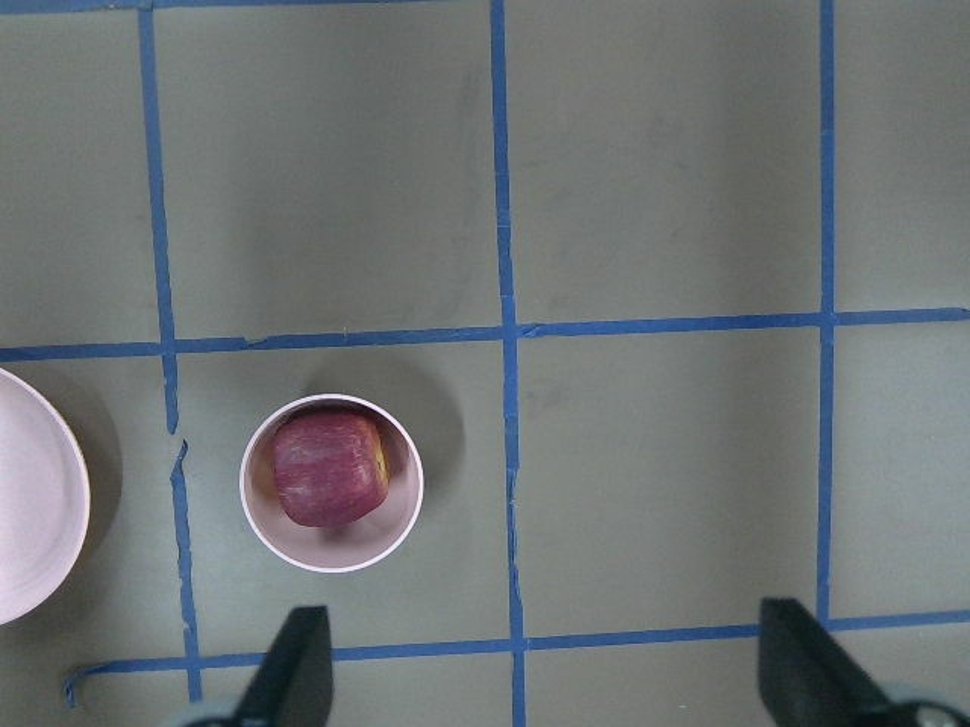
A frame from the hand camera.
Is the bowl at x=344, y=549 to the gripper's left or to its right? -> left
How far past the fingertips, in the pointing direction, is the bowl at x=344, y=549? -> roughly 31.3 centimeters
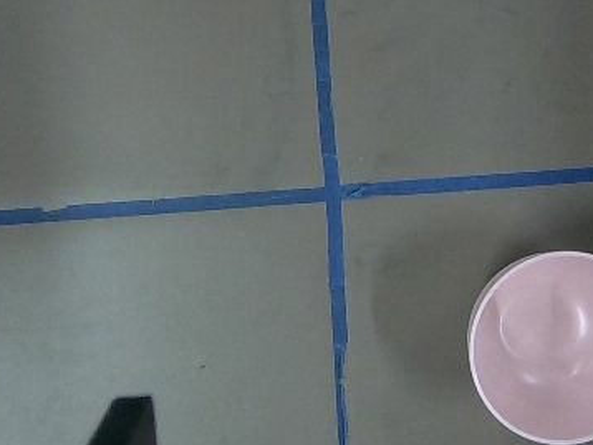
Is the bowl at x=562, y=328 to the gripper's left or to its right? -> right
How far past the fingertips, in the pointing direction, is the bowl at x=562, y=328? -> roughly 35.1 centimeters
